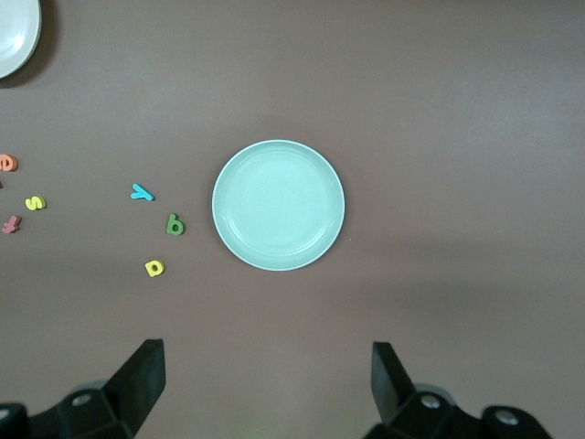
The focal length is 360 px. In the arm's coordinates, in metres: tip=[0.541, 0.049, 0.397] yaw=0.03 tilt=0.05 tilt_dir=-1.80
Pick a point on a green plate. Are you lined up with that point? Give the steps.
Green plate: pixel (279, 205)
Spot straight below the gripper: (288, 217)
Gap right in the picture ≈ -0.014 m
Gap up in the picture ≈ 0.019 m
Picture right, in the arm's axes = (cos(yaw), sin(yaw)) = (cos(0.03), sin(0.03)) = (1.000, 0.030)
Picture up, in the arm's axes = (-sin(yaw), cos(yaw)) = (-0.030, 1.000)
Move = gap right × picture right + gap up × picture up = -0.014 × (1.000, 0.030) + 0.019 × (-0.030, 1.000) = (-0.015, 0.019) m
New position = tip + move = (0.541, 0.049) + (-0.015, 0.019) = (0.526, 0.068) m
Length of the move = √((-0.015)² + 0.019²) = 0.024 m
Lined up (within 0.02 m)? 0.024 ≥ 0.02, so no
